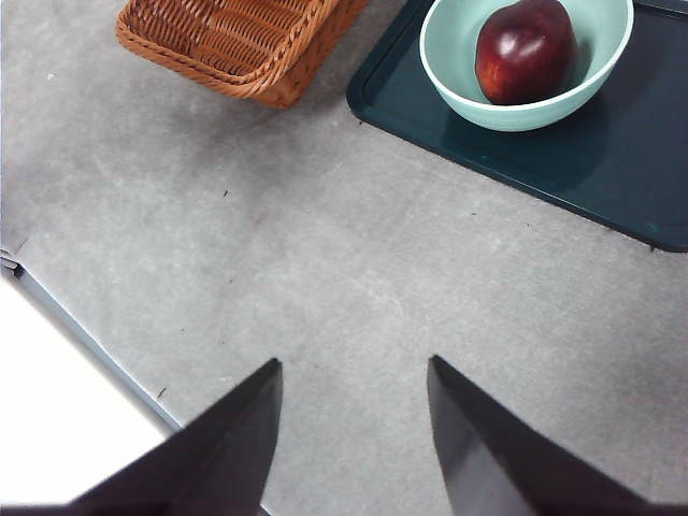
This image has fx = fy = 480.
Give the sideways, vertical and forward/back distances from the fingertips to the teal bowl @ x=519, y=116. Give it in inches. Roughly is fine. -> Right: 4 inches, up: 2 inches, forward: 7 inches.
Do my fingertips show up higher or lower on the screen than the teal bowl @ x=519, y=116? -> Lower.
